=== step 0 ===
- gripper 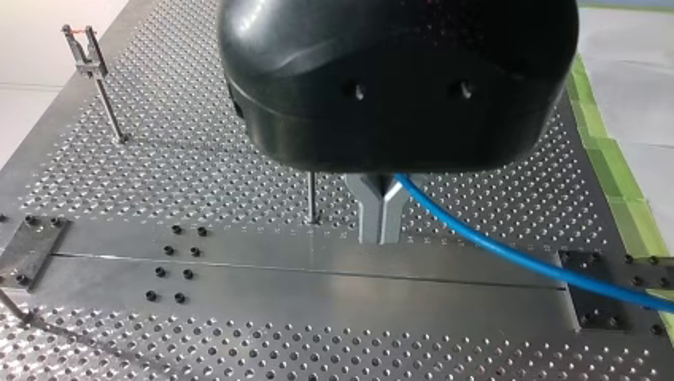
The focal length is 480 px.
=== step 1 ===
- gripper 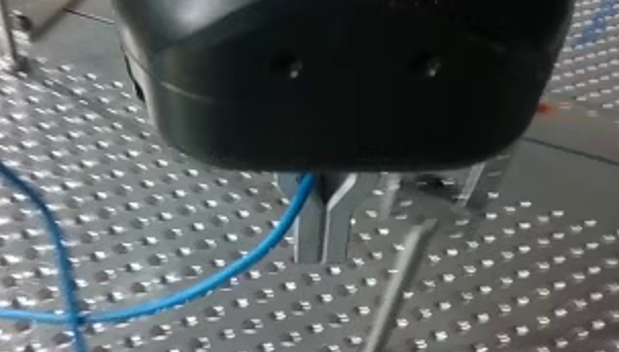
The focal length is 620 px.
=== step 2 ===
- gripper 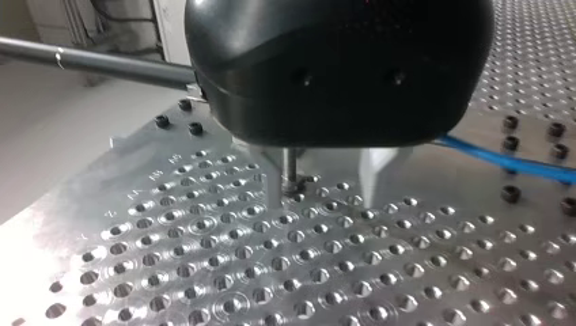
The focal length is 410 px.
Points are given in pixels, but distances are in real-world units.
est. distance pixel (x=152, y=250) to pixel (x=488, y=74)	0.332 m
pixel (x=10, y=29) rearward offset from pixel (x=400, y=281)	2.077 m
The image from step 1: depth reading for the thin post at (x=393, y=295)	0.255 m
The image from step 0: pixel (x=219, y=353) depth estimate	0.475 m
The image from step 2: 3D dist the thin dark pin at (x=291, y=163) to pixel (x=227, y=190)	0.042 m
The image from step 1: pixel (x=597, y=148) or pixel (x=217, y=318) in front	pixel (x=217, y=318)
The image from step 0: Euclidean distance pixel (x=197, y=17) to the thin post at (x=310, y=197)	0.536 m
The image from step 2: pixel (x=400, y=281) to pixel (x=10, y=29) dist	2.763 m
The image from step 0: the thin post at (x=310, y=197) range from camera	0.572 m
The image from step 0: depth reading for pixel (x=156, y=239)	0.566 m
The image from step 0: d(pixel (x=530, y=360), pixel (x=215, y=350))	0.306 m
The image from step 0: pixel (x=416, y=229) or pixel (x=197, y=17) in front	pixel (x=416, y=229)
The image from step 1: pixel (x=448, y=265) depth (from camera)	0.353 m
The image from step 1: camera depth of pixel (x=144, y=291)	0.315 m
